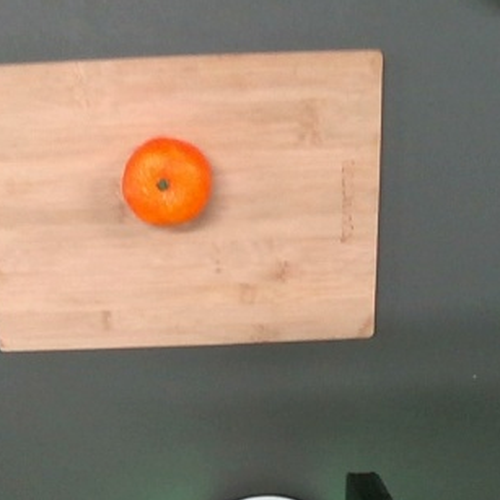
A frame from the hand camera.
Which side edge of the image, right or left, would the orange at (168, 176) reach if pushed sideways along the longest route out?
right

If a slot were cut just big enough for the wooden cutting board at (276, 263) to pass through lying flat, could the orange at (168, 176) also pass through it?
yes

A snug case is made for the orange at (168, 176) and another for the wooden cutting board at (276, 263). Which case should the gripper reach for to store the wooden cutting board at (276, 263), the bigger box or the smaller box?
the bigger box

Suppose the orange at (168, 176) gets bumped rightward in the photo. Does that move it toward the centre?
yes

